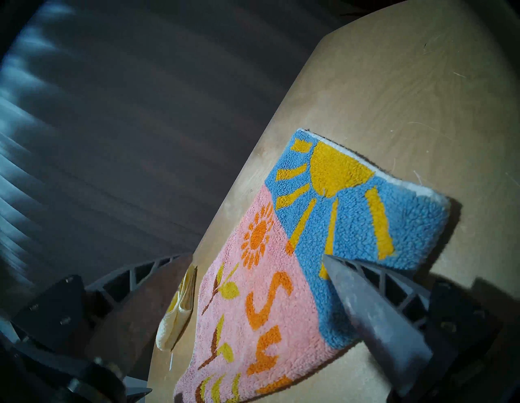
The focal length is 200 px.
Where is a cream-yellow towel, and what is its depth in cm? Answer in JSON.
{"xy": [174, 321], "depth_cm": 41.9}
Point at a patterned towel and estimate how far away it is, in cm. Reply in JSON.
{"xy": [271, 318], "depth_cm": 17.8}
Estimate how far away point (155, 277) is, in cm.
7.8
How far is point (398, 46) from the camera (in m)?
0.184
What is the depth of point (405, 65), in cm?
16.5
